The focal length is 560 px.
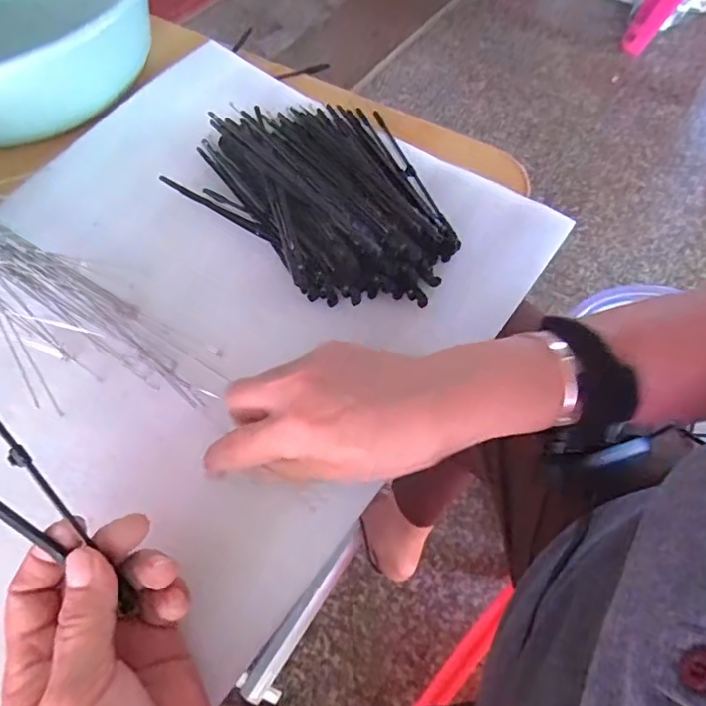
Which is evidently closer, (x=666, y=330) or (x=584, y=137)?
(x=666, y=330)

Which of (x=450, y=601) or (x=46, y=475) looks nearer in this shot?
(x=46, y=475)

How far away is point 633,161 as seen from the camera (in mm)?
1437

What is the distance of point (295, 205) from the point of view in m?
0.391

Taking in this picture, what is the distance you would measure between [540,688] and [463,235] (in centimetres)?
27.6

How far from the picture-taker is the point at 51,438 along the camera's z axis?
349 millimetres

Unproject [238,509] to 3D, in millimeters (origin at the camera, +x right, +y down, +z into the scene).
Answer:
(-64, 87, 316)

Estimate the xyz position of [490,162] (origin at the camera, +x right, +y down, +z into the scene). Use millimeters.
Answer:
(117, -162, 462)

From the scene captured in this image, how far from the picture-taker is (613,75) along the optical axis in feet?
5.484

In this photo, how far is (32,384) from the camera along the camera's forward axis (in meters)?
0.359

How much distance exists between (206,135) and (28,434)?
26.7 centimetres

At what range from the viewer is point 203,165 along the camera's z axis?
0.444 meters

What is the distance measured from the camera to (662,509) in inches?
9.28

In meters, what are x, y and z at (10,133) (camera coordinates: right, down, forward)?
(-0.285, -0.183, 0.466)

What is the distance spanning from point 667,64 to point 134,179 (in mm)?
1859

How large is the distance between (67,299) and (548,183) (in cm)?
139.0

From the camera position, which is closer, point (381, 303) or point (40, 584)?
point (40, 584)

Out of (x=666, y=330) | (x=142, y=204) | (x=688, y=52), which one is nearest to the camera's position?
(x=666, y=330)

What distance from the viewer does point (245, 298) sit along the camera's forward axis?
1.262 feet

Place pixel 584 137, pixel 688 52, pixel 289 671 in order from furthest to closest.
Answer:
pixel 688 52 > pixel 584 137 > pixel 289 671

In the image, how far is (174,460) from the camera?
331 mm

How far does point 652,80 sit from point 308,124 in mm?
1665

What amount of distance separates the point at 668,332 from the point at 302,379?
208mm
